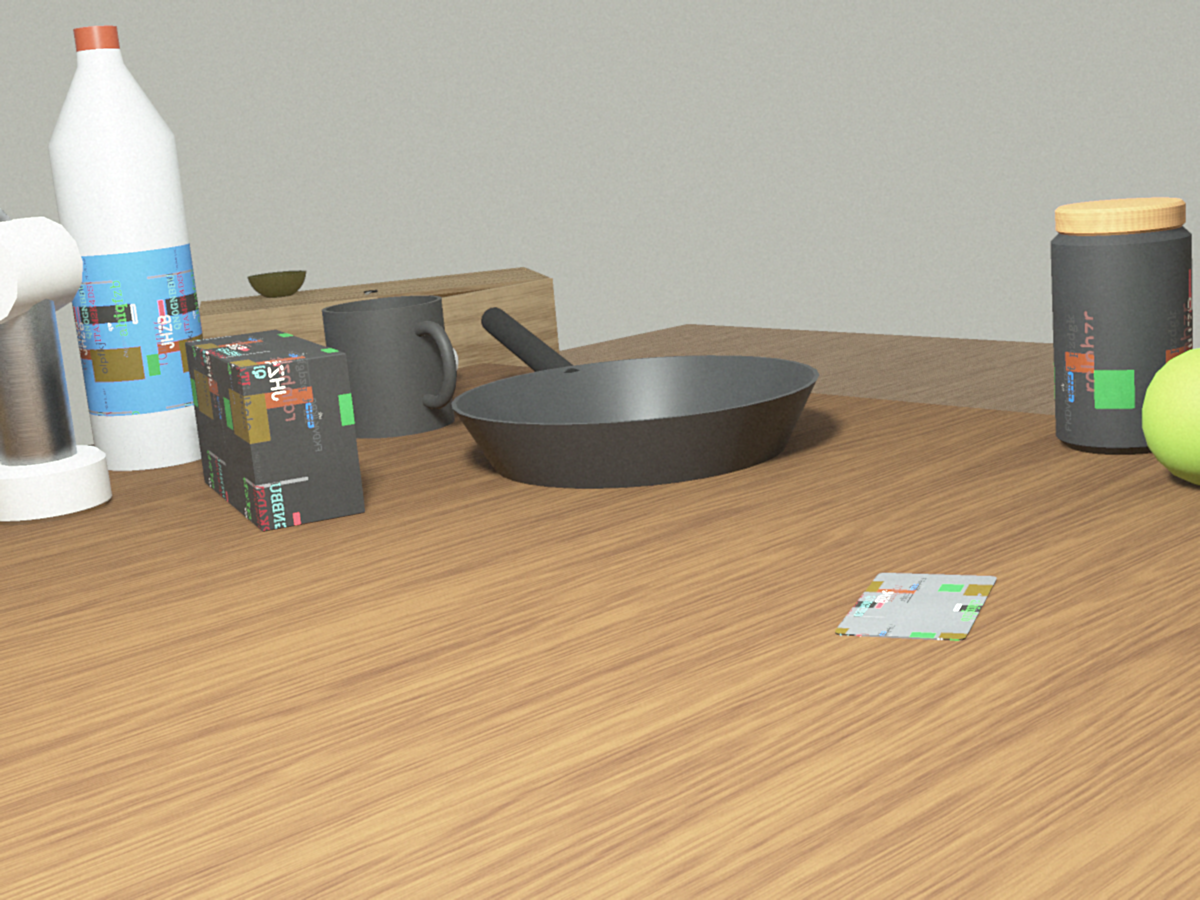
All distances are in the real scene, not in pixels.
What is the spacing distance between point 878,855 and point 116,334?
804mm

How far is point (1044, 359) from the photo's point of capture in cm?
567.4

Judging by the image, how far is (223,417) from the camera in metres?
0.97

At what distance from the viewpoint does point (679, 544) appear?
2.669 feet

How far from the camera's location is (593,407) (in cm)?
113.1

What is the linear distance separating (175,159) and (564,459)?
15.85 inches

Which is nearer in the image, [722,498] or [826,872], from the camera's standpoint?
[826,872]

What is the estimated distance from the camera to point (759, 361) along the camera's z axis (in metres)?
1.10

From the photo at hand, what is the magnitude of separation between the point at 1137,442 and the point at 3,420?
2.268 feet

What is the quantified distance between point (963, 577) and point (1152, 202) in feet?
1.04

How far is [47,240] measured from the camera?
3.259 ft

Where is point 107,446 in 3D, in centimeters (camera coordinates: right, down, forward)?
(-35.6, -0.3, 114.0)

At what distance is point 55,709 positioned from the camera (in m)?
0.65

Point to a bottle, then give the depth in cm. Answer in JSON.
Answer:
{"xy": [127, 260], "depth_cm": 110.6}

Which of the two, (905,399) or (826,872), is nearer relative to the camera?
(826,872)

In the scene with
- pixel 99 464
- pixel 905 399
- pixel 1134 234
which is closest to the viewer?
pixel 1134 234

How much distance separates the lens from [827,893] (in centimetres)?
44.3

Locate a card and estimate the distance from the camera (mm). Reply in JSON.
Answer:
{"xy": [918, 606], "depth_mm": 680}

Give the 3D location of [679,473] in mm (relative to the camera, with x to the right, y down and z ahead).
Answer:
(48, 14, 944)
